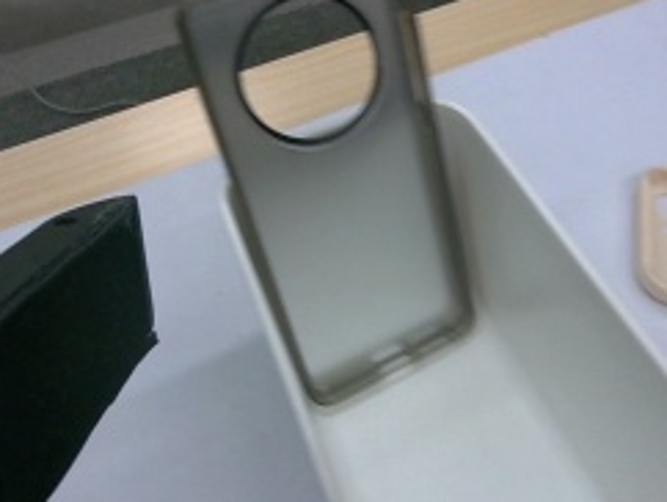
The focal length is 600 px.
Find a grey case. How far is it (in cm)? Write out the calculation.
Position in the image: (340, 197)
Opposite edges: (234, 207), (439, 150)
Apparent size = √((439 - 234)² + (207 - 150)²) = 213 px
Real size ≈ 8.0 cm
Distance = focal length · real size / apparent size = 600 · 8.0 / 213 = 22.5 cm
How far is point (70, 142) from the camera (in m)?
0.401
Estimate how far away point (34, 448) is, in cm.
6.4
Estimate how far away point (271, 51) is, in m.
1.574
